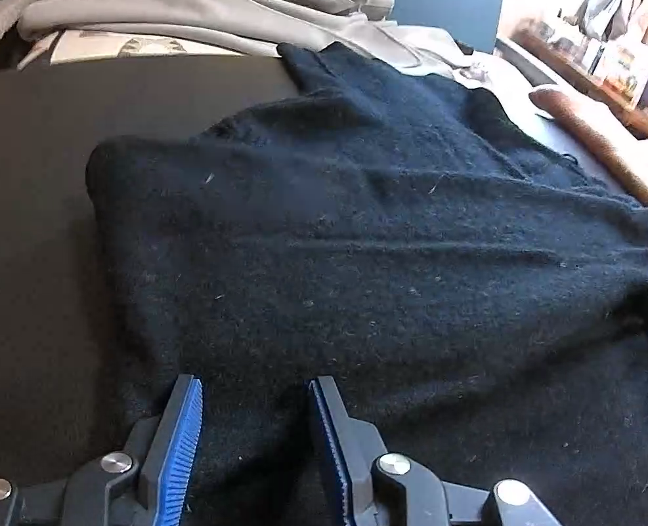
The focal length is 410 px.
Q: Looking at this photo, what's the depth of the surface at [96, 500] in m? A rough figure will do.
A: Approximately 0.06 m.
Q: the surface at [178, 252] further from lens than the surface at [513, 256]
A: No.
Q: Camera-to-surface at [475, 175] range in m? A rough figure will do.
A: Approximately 0.22 m.
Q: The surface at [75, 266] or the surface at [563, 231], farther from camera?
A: The surface at [563, 231].
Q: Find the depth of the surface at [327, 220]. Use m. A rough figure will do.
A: Approximately 0.16 m.
